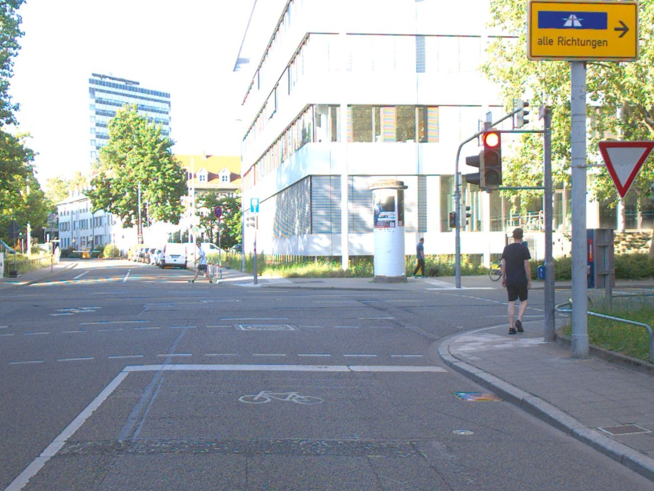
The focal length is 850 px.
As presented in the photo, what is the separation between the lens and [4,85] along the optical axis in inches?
1514

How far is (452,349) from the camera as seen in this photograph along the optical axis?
13.3 metres

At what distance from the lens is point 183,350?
42.2 feet

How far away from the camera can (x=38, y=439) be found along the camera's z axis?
702 centimetres

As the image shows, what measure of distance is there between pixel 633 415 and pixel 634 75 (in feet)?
95.7

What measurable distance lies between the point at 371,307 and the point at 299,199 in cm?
3039

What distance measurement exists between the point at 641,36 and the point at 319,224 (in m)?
36.1

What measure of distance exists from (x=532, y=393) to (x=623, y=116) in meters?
35.2

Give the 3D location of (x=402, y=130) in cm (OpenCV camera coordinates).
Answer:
(473, -687, 5361)

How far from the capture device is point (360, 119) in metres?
52.5

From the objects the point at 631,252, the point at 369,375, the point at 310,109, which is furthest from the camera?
the point at 310,109

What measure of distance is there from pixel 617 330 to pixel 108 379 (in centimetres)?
703

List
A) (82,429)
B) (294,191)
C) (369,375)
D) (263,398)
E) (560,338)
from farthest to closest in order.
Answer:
(294,191) > (560,338) > (369,375) > (263,398) > (82,429)

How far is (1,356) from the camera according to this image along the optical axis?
517 inches

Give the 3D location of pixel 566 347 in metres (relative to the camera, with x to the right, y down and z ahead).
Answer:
(3.48, 1.41, 12.56)

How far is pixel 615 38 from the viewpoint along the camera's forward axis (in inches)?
449

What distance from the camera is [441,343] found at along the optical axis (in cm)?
1438

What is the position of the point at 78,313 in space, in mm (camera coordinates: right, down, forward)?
(-6096, 1590, 20607)

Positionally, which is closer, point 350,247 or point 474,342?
point 474,342

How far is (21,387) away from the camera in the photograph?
988 cm

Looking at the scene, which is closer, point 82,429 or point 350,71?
point 82,429

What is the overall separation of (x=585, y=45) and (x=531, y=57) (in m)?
0.88

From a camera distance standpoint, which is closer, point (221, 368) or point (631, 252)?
point (221, 368)
